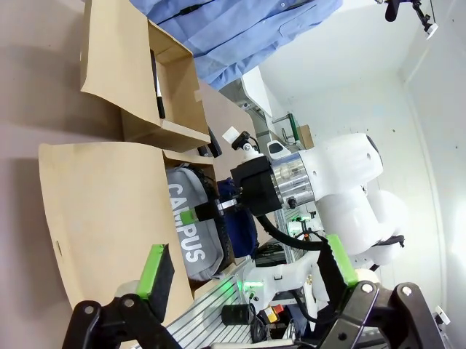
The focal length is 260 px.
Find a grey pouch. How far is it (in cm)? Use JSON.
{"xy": [201, 246], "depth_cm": 44.9}
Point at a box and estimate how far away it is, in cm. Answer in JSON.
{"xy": [117, 74], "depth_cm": 29.0}
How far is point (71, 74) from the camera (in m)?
0.34
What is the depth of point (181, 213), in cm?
45.5
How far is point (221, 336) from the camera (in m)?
0.80
